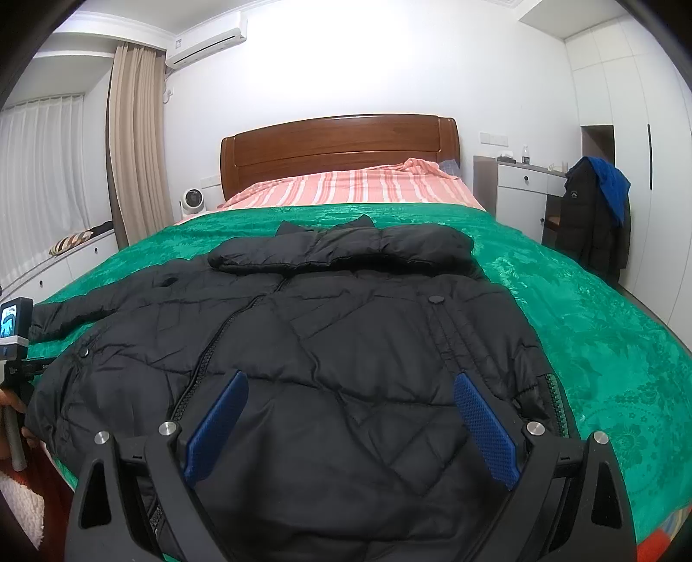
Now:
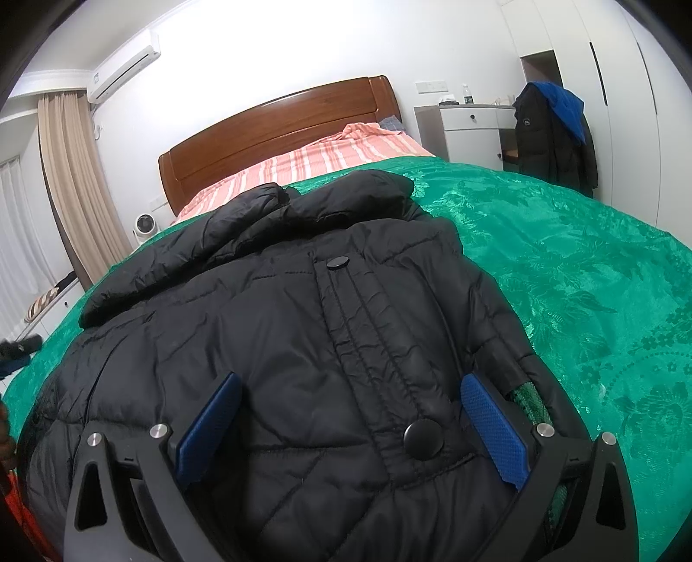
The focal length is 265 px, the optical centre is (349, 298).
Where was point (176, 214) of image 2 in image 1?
[226, 198]
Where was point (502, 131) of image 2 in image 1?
[550, 197]
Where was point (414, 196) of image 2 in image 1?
[472, 253]
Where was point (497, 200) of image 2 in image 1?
[536, 275]
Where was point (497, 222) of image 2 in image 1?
[533, 295]
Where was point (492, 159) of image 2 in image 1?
[535, 223]
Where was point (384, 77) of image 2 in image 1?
[452, 120]
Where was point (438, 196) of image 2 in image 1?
[491, 259]
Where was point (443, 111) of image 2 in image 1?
[501, 167]
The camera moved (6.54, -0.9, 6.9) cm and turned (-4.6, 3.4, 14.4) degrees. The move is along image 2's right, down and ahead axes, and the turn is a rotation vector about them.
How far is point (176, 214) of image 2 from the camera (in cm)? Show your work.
In image 1: (226, 198)
Lens distortion: too large to triangulate
Depth by eye ≈ 174.6 cm
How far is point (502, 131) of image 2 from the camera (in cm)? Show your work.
In image 1: (550, 197)
Lens distortion: too large to triangulate
Depth by eye ≈ 125.2 cm
